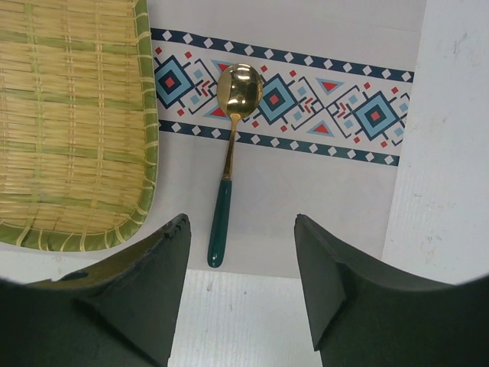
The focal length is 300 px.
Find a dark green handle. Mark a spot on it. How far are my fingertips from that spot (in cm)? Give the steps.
Where the fingertips would meet: at (242, 220), depth ≈ 14.9 cm
Dark green handle: at (223, 202), depth ≈ 27.8 cm
Forward = object depth − fingertip depth = 27.8 − 14.9 = 12.9 cm
Right of the fingertips ≈ -1.9 cm
Down from the fingertips ≈ -0.1 cm
Total distance = √(forward² + right² + down²) = √(12.9² + (-1.9)² + (-0.1)²) = 13.0 cm
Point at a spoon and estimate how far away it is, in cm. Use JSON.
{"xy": [240, 84], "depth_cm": 24.9}
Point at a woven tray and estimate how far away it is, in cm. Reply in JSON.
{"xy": [79, 120], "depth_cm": 26.0}
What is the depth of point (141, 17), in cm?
23.2
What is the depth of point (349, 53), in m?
0.271
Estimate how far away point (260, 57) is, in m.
0.268
